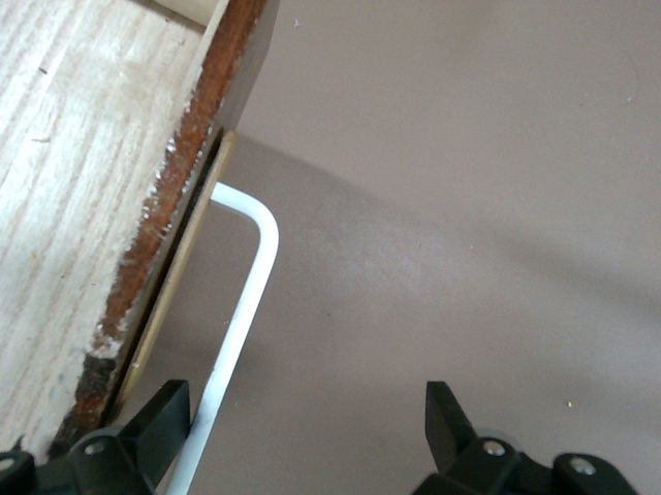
closest to cam between pixel column 126, row 142 and pixel column 446, row 270? Answer in a sentence. Answer: Pixel column 126, row 142 is nearer the lens.
What's the distance to pixel column 90, row 262 from the camera position? Give it in m. Answer in a sentence. Answer: Pixel column 90, row 262 sits about 0.167m away.
depth check: pixel column 251, row 408 beyond pixel column 625, row 467? (yes/no) Answer: No.
Report the point-to-point distance between pixel column 625, row 467 and pixel column 90, row 262. Give it in m. Answer in a sentence. Answer: The distance is about 0.468m.
Can you tell how far pixel column 26, row 248 is from the camera? Give it in m. Tell me briefly. Answer: Maybe 0.163m.
What is the depth value of pixel column 308, row 471? Give it in m. Tell me briefly. Answer: Somewhere near 0.301m.
